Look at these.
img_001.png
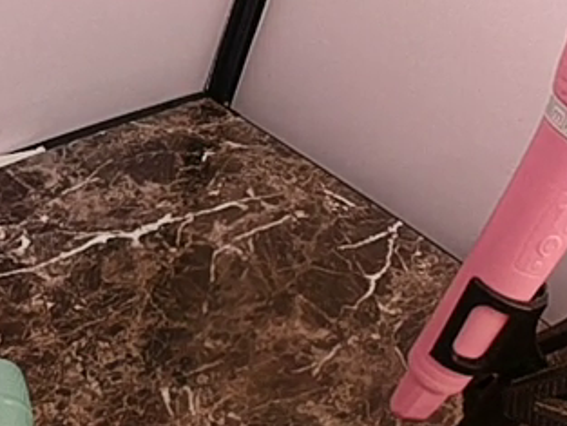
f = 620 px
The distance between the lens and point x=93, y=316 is 442 millimeters.
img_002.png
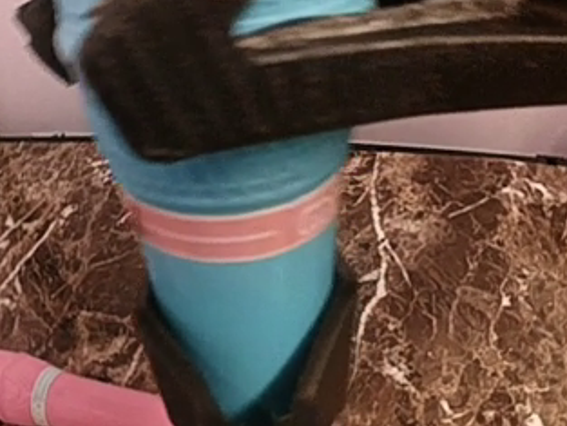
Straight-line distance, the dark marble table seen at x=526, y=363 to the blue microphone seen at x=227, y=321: 308 millimeters.
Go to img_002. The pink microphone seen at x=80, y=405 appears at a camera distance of 325 millimeters.
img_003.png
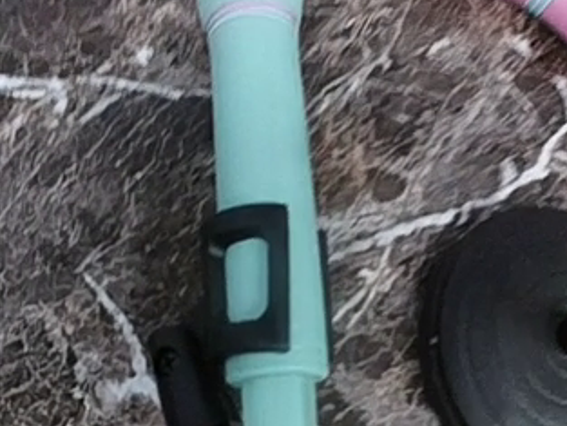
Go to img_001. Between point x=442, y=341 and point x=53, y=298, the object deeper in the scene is point x=53, y=298.
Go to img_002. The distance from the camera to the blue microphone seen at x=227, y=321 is 98 millimeters.
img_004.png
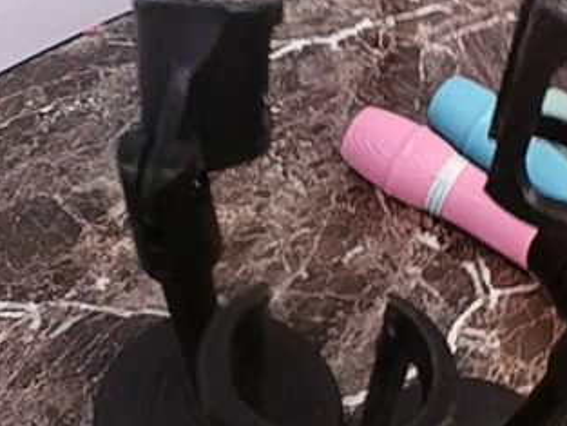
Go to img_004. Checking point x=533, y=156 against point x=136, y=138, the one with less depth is point x=136, y=138.
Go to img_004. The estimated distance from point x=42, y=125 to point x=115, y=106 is 53 millimeters.
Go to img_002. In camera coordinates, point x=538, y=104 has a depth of 73 millimeters.
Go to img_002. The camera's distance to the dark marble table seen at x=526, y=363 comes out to 352 millimeters.
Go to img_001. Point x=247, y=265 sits 550 millimeters from the camera.
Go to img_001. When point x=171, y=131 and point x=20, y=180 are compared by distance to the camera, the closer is point x=20, y=180.
